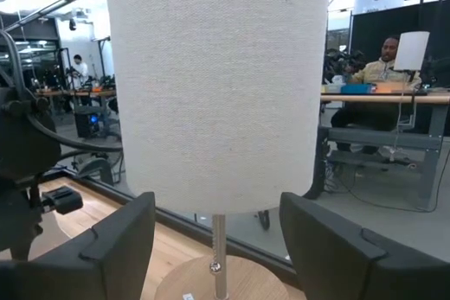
**Does the hand's line of travel pass the lamp located at 219,77 at a distance of 2 cm or less?**
no

**Along the approach direction, how far is the lamp located at 219,77 past the fingertips?**
8.5 cm

